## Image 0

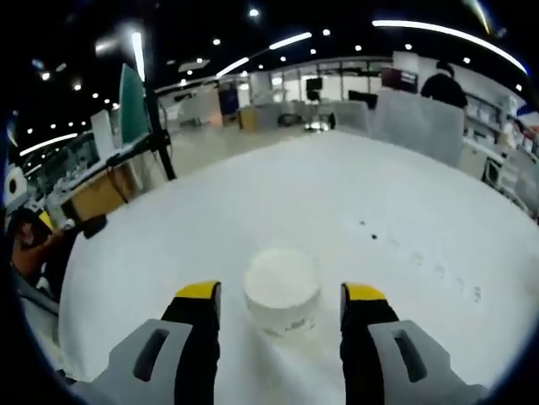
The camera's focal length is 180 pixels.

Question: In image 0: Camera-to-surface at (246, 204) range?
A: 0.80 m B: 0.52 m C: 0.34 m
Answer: C: 0.34 m

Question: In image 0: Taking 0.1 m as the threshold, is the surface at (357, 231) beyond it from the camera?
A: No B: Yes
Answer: B: Yes

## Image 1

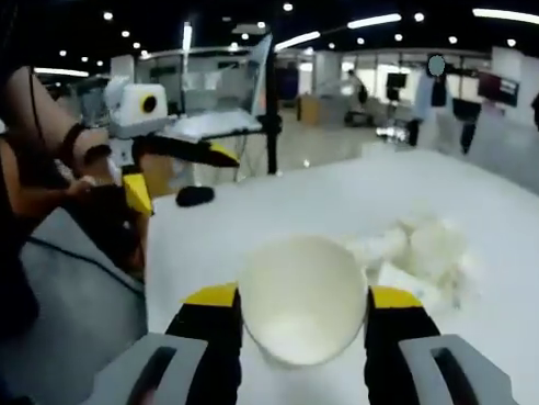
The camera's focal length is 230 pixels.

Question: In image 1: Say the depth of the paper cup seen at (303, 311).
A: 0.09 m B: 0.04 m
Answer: A: 0.09 m

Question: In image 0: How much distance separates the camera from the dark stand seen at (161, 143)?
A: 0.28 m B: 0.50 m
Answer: B: 0.50 m

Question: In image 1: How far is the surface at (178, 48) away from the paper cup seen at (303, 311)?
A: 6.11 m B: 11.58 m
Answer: A: 6.11 m

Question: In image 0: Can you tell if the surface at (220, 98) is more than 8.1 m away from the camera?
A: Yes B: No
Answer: B: No

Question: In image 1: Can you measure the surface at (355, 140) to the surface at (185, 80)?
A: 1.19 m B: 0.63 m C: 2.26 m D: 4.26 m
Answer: D: 4.26 m

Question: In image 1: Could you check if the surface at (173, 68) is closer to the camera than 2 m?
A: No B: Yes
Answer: A: No

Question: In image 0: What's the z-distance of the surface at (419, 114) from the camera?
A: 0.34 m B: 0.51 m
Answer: B: 0.51 m

